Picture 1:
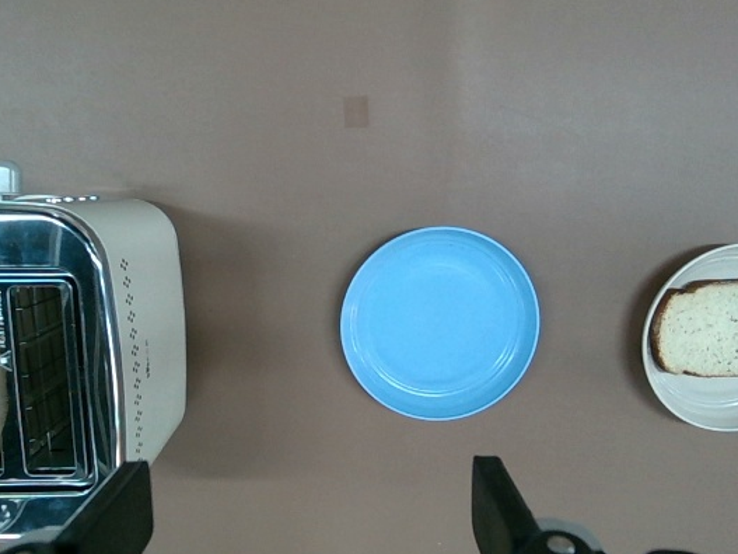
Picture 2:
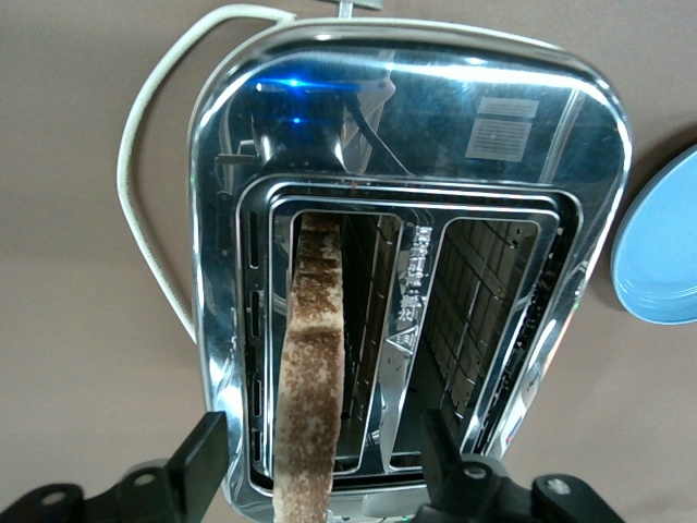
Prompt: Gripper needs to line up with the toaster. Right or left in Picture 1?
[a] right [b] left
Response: [b] left

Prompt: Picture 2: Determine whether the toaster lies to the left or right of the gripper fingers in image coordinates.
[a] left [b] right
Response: [b] right

